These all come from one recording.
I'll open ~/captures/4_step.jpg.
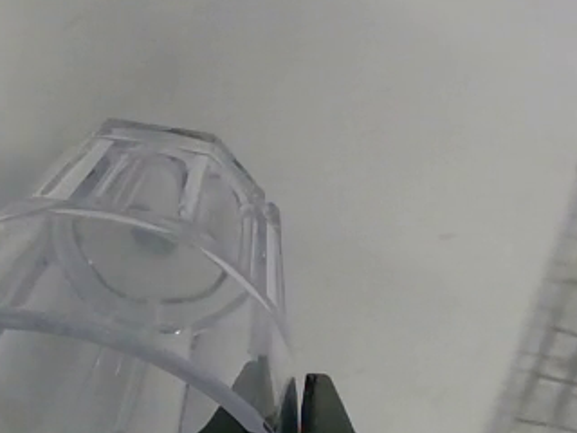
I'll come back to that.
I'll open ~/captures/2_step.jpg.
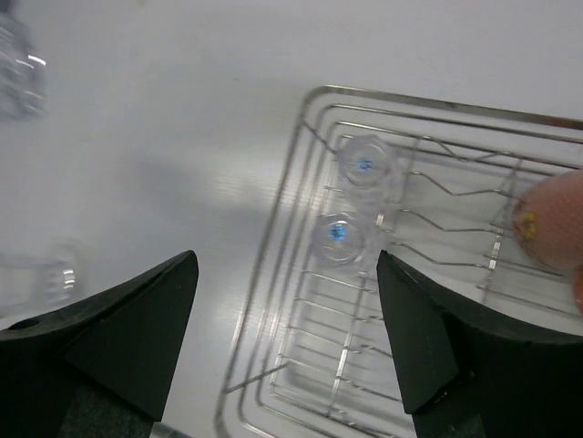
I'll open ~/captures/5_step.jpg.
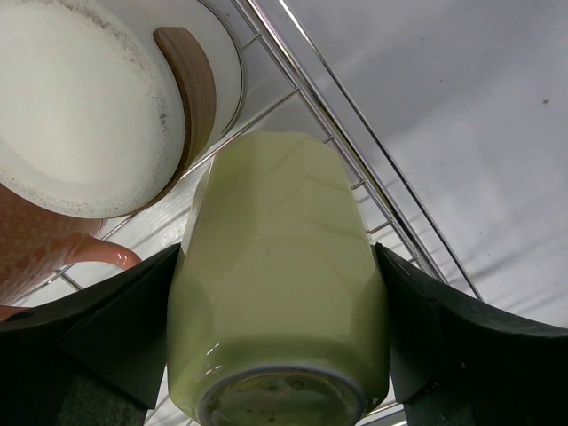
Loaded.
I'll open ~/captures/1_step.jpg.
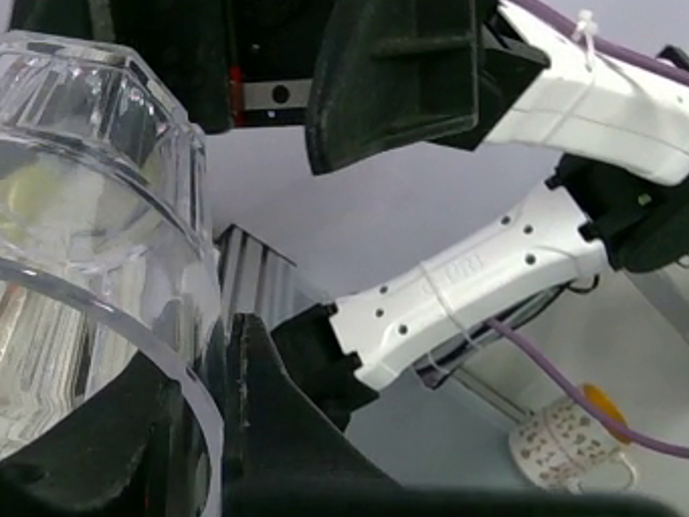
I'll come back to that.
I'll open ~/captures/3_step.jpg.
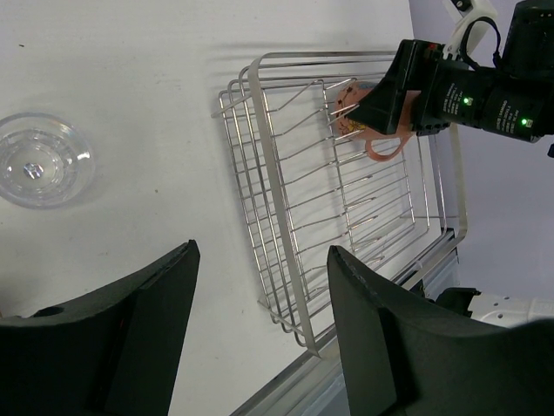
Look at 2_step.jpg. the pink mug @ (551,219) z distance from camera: 0.248 metres
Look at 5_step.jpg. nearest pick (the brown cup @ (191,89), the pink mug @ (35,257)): The brown cup
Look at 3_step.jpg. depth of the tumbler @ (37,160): 0.278 metres
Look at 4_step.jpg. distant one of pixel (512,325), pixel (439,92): Pixel (512,325)
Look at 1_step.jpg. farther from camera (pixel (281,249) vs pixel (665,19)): Pixel (281,249)
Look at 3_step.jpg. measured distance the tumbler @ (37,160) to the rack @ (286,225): 0.219 metres
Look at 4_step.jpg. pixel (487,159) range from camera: 0.385 metres
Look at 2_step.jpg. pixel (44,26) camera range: 0.511 metres
